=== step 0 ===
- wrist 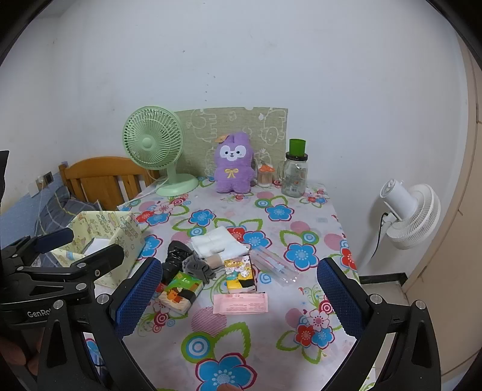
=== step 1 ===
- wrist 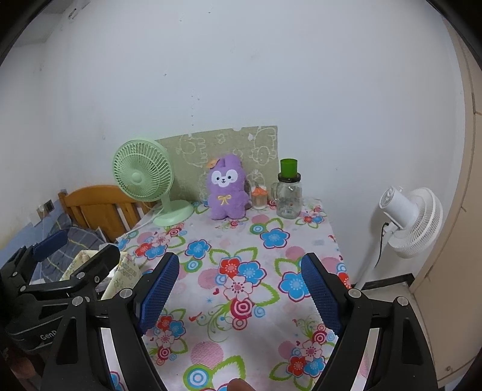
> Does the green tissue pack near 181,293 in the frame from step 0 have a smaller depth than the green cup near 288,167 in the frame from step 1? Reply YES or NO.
YES.
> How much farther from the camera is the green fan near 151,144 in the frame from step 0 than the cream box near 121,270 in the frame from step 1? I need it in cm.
16.5 cm.
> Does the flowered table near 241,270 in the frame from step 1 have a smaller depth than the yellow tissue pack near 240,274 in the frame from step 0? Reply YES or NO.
NO.
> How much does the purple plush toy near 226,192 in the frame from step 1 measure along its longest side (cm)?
About 22.4 cm.
